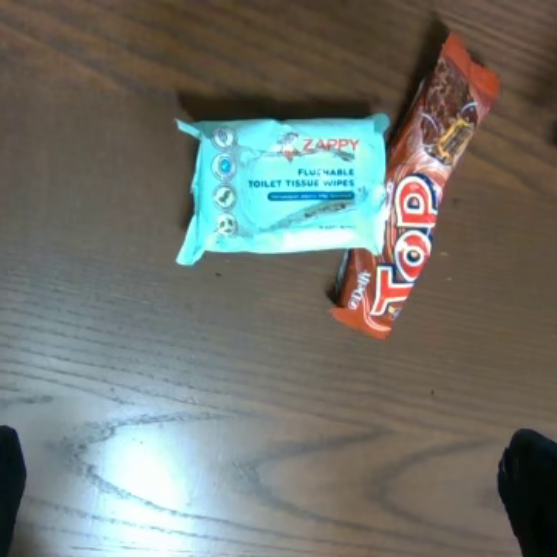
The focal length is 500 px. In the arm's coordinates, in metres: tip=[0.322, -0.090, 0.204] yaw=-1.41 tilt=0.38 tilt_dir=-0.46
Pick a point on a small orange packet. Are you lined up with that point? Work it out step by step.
Small orange packet: pixel (460, 90)
Where the gripper would land: (175, 284)
Offset right in the image ≈ 0.161 m
Offset up in the image ≈ 0.115 m
Image right, in the arm's axes = (cos(yaw), sin(yaw)) = (cos(-1.41), sin(-1.41)) = (0.160, -0.987)
Image up, in the arm's axes = (-sin(yaw), cos(yaw)) = (0.987, 0.160)
Move = offset right × image right + offset up × image up = 0.161 × (0.160, -0.987) + 0.115 × (0.987, 0.160) = (0.139, -0.141) m
New position = tip + move = (0.322, -0.090) + (0.139, -0.141) = (0.461, -0.231) m
Distance to move = √(0.139² + (-0.141)²) = 0.198 m
Lined up (within 0.02 m)? 0.198 ≥ 0.02, so no
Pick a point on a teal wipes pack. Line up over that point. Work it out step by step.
Teal wipes pack: pixel (288, 175)
Where the gripper would land: (175, 284)
Offset right in the image ≈ 0.059 m
Offset up in the image ≈ 0.063 m
Image right, in the arm's axes = (cos(yaw), sin(yaw)) = (cos(-1.41), sin(-1.41)) = (0.160, -0.987)
Image up, in the arm's axes = (-sin(yaw), cos(yaw)) = (0.987, 0.160)
Move = offset right × image right + offset up × image up = 0.059 × (0.160, -0.987) + 0.063 × (0.987, 0.160) = (0.072, -0.048) m
New position = tip + move = (0.322, -0.090) + (0.072, -0.048) = (0.394, -0.138) m
Distance to move = √(0.072² + (-0.048)²) = 0.087 m
Already lined up (within 0.02 m)? 0.087 ≥ 0.02, so no
